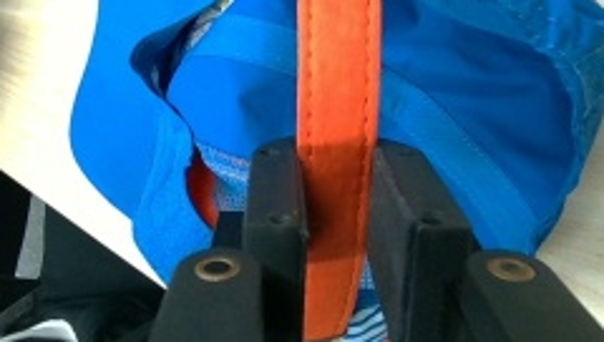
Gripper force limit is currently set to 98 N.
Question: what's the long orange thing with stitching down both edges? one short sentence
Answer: It's a fabric-like strap.

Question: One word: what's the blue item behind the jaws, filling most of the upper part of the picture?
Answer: Cap

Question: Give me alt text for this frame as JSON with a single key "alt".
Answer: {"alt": "Black gripper jaws around a stitched orange strap, above a blue cap on a pale table"}

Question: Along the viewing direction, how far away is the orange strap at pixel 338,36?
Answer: Approx. 3.8 inches

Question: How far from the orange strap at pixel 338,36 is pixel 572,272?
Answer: Approx. 3.7 inches

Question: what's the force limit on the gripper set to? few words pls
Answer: 98 N

